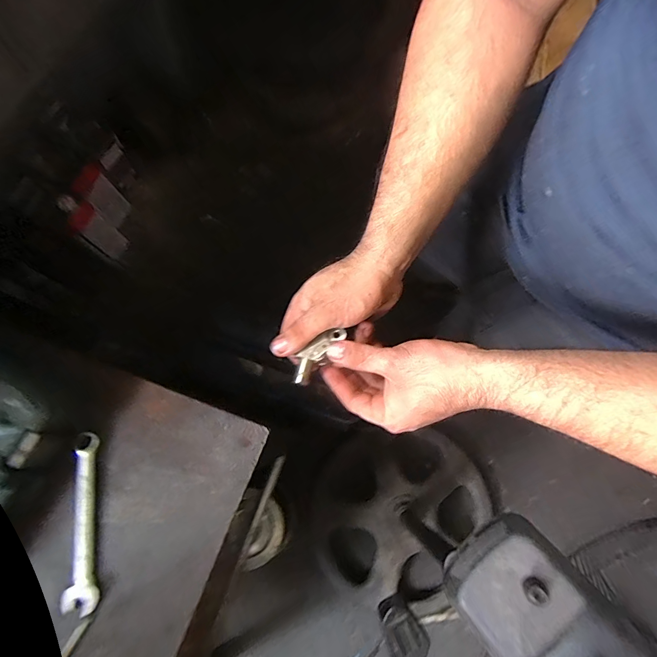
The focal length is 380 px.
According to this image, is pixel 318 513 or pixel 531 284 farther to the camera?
pixel 318 513

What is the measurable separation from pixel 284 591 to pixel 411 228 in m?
1.119

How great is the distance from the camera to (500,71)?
0.278m

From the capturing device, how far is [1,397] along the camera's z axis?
0.311 m

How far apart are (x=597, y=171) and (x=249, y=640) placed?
1261 mm

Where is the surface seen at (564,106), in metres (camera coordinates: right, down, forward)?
(0.171, -0.161, 0.278)

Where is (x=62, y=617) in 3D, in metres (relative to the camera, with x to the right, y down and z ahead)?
(-0.223, 0.242, 0.323)

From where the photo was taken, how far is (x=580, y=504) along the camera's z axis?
1064 mm

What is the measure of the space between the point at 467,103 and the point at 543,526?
114.4cm

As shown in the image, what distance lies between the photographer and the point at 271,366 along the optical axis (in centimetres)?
108.0

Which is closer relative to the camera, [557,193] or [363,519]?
[557,193]

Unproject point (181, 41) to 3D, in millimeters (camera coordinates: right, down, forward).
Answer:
(-441, -858, 1150)

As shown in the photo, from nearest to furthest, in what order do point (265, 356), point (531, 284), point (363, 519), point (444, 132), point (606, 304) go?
1. point (444, 132)
2. point (606, 304)
3. point (531, 284)
4. point (363, 519)
5. point (265, 356)

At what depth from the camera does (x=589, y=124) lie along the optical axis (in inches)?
10.04

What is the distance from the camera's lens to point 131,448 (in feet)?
1.190

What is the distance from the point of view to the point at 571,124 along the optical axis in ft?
0.889

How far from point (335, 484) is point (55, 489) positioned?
87.6 cm

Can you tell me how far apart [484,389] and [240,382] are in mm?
870

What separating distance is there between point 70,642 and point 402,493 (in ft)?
2.679

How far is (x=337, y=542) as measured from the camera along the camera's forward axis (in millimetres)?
970

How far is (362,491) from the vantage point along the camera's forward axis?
1.070 metres

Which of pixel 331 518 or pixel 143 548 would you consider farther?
pixel 331 518

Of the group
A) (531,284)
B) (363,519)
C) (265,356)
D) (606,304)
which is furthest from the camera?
(265,356)
